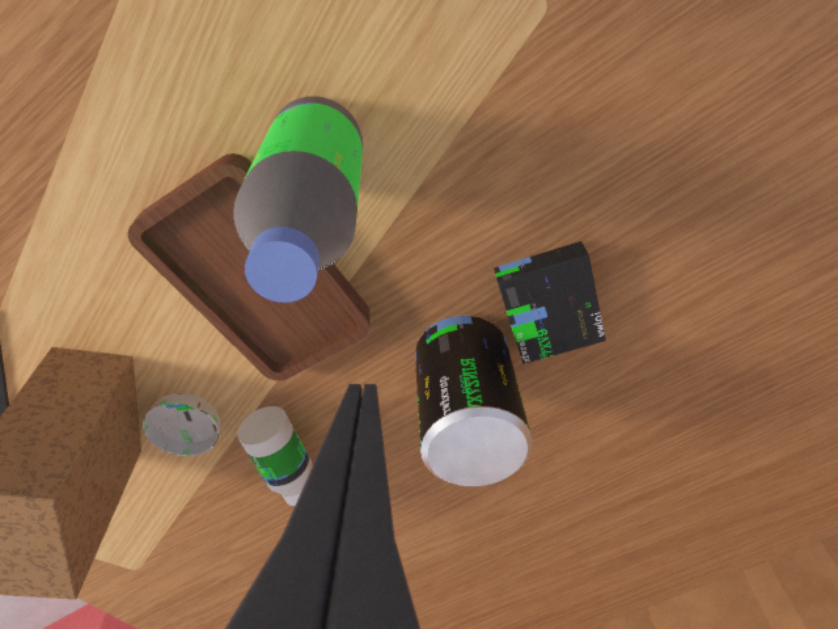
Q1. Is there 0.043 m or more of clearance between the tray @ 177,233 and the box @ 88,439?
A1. Yep.

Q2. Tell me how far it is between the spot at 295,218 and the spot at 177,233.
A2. Approximately 0.183 m.

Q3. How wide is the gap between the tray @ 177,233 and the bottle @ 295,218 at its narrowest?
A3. Approximately 0.013 m.

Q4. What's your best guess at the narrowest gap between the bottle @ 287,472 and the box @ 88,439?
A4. Approximately 0.086 m.

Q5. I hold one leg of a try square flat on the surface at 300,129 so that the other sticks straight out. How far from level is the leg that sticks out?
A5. Approximately 0°.

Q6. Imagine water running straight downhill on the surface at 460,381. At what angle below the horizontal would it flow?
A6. Approximately 90°.

